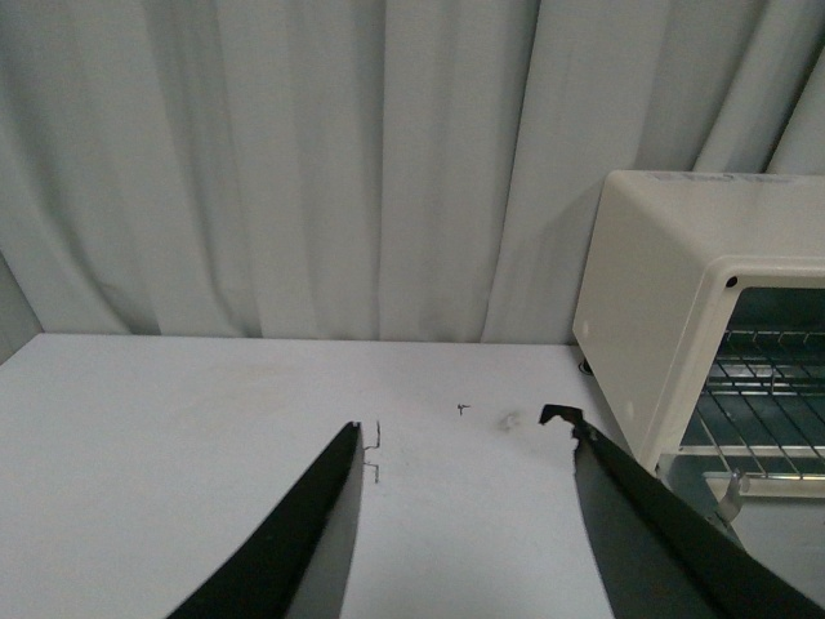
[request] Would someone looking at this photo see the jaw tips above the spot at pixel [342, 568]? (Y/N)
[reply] Y.
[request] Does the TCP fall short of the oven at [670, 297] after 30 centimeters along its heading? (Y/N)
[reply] N.
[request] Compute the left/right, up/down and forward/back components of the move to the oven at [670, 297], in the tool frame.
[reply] 0.168 meters right, 0.093 meters down and 0.231 meters forward.
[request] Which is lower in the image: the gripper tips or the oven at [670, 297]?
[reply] The gripper tips.
